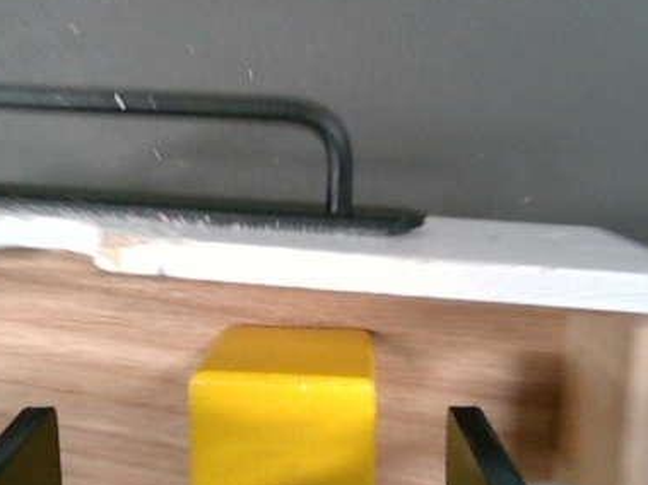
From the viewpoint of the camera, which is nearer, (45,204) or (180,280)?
(45,204)

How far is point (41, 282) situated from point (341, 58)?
0.17m

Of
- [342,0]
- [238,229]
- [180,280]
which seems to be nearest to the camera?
[238,229]

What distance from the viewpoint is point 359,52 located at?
31.2cm

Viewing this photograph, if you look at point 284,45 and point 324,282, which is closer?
point 324,282

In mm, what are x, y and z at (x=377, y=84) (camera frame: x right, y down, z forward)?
(25, -76, 315)

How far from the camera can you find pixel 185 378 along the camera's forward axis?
22.1 centimetres

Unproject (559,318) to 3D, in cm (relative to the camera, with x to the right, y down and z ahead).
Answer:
(7.7, 2.5, 22.3)

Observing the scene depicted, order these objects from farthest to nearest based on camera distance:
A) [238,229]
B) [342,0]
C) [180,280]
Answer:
[342,0] → [180,280] → [238,229]

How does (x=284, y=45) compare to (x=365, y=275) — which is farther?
(x=284, y=45)

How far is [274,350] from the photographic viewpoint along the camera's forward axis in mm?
188

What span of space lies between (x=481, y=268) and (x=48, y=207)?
11.2 cm

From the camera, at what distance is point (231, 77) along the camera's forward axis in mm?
315

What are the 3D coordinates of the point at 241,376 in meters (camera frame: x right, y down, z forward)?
(-0.021, 0.033, 0.167)

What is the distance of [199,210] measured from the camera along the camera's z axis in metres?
0.18

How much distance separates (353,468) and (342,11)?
21.7 centimetres

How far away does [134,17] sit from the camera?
310 mm

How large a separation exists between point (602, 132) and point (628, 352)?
157 mm

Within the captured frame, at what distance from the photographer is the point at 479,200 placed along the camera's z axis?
1.063ft

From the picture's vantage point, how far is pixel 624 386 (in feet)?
0.63

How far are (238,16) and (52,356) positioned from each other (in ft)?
0.59

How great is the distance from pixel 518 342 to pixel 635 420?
4.3 cm

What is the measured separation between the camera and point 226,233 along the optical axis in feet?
0.53
